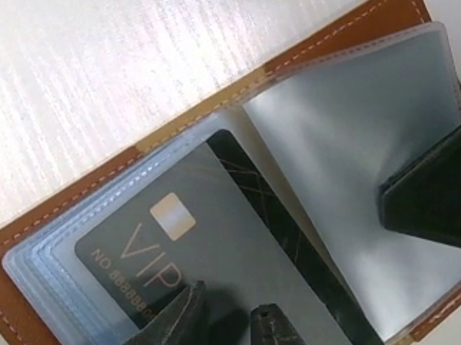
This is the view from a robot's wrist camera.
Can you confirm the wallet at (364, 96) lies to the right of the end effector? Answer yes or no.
Yes
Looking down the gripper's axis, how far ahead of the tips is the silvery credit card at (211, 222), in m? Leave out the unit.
0.025
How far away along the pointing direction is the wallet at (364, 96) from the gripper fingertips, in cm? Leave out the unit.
6.5
